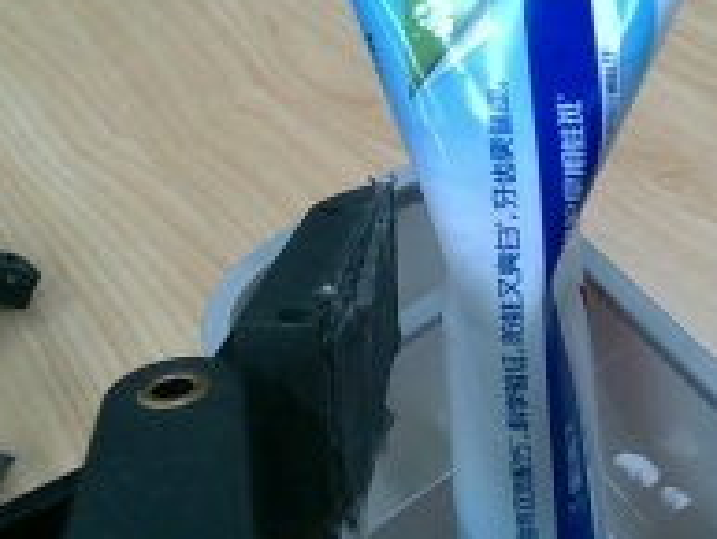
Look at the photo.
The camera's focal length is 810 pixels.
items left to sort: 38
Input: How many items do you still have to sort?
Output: I still have 38 items left to sort.
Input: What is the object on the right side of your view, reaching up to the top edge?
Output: It is a tube of toothpaste.
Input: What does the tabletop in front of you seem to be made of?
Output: It seems to be made of light wood or a wood-look laminate.
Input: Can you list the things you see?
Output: A toothpaste tube, a grey-rimmed container, black gripper parts and a wood-grain table.
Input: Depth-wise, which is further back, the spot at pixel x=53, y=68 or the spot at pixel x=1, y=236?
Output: the spot at pixel x=53, y=68
